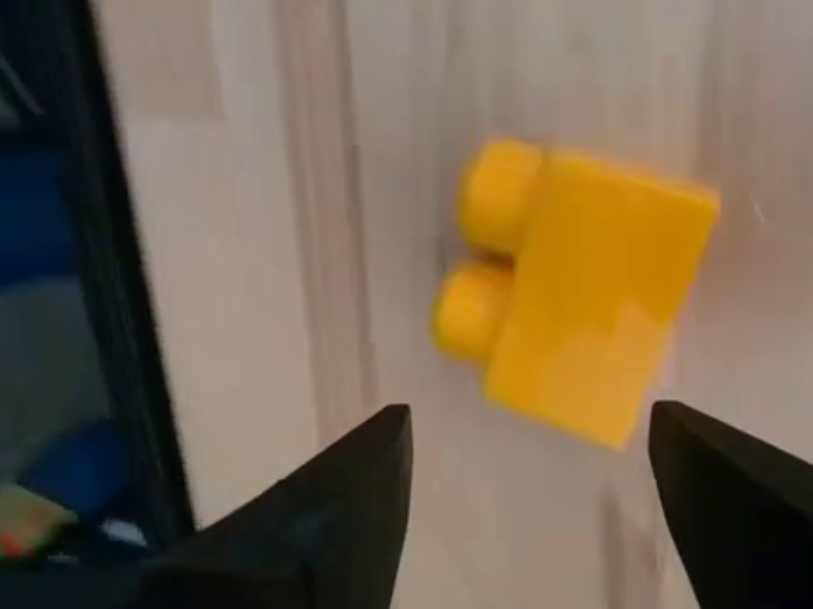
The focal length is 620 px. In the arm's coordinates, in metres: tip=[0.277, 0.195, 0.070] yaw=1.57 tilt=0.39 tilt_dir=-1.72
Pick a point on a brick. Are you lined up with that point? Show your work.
Brick: at (585, 294)
Spot straight below the gripper: (583, 363)
Error right in the image ≈ 0.000 m
Error up in the image ≈ 0.017 m
Image right, in the arm's axes = (cos(yaw), sin(yaw)) = (cos(1.57), sin(1.57)) = (0.001, 1.000)
Image up, in the arm's axes = (-sin(yaw), cos(yaw)) = (-1.000, 0.001)
Move = error right × image right + error up × image up = 0.000 × (0.001, 1.000) + 0.017 × (-1.000, 0.001) = (-0.017, 0.000) m
New position = tip + move = (0.277, 0.195) + (-0.017, 0.000) = (0.260, 0.195) m
Length of the move = √((-0.017)² + 0.000²) = 0.017 m
Lined up (within 0.02 m)? 0.017 < 0.02, so yes
